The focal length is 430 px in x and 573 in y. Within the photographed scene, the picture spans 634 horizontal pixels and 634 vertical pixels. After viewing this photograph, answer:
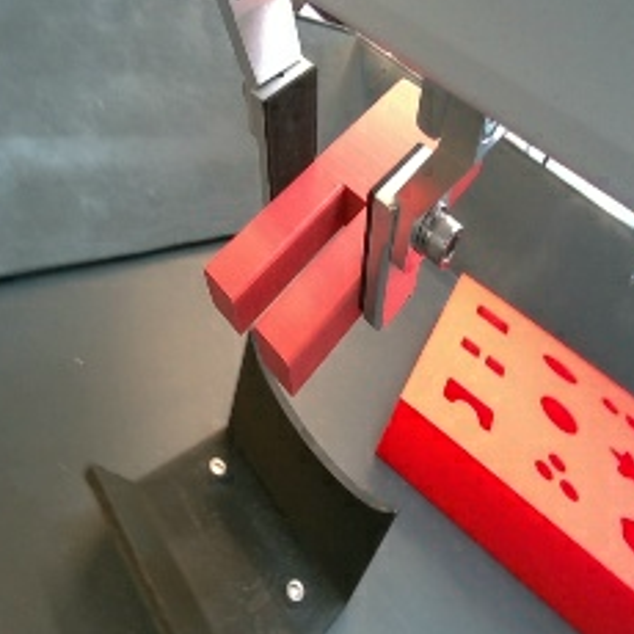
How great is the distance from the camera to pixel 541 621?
30.0 centimetres

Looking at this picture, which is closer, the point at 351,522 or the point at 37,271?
the point at 351,522

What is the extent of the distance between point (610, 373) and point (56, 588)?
1.869 ft

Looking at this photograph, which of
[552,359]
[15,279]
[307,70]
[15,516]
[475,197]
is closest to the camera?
[307,70]

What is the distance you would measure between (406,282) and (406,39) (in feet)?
0.217

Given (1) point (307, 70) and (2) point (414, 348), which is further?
(2) point (414, 348)

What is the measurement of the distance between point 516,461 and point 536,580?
0.213 feet

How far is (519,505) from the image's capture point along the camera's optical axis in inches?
11.79

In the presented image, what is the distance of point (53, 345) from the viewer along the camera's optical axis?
30.3cm

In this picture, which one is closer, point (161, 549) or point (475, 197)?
point (161, 549)

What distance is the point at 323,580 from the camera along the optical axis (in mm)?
256

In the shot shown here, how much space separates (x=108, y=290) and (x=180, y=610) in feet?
0.738

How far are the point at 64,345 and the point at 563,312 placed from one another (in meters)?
0.543

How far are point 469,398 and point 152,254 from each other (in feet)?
0.993

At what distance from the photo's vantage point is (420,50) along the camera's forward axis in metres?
0.073

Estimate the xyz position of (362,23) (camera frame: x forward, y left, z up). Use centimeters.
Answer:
(8.0, -0.8, 4.1)

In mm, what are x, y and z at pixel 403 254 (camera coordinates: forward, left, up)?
(113, -23, 12)

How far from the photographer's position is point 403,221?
0.108m

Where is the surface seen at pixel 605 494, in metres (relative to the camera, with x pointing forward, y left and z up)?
(0.330, -0.224, -0.104)

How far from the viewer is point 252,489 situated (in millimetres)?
278

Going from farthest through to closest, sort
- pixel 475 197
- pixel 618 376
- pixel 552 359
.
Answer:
pixel 475 197, pixel 618 376, pixel 552 359

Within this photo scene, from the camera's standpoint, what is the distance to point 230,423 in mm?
301

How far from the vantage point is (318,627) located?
238mm
